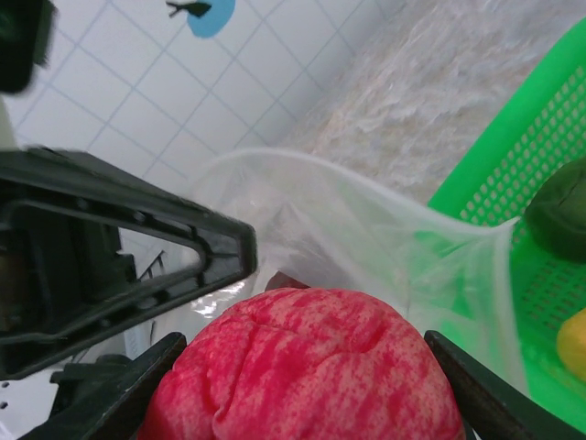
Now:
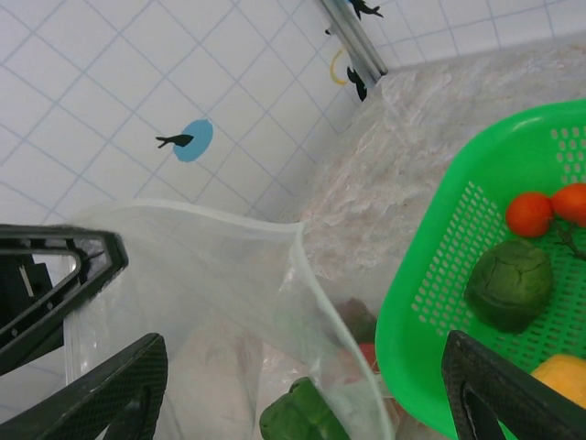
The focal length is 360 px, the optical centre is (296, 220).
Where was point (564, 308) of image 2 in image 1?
out of view
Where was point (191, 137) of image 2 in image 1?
[209, 7]
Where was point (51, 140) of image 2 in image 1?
out of view
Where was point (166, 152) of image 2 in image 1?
[178, 23]
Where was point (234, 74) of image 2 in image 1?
out of view
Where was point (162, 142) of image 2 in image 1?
[174, 9]
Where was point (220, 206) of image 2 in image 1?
[239, 97]
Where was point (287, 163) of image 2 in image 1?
[320, 51]
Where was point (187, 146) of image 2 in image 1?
[203, 17]
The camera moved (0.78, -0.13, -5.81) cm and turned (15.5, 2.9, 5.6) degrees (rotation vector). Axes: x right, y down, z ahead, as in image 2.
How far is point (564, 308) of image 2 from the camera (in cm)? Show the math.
Match in image 1: out of view, so can't triangulate
Depth by eye ≈ 28.3 cm
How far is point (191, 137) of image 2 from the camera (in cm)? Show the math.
Match in image 1: (209, 7)
Lens distortion: small
With the camera's turn undone = (209, 7) rotated by (-15.5, -2.9, -5.6) degrees = (186, 130)
Shift in y = 130 - 137 = -7 px, too small to triangulate
Depth by eye ≈ 61.7 cm
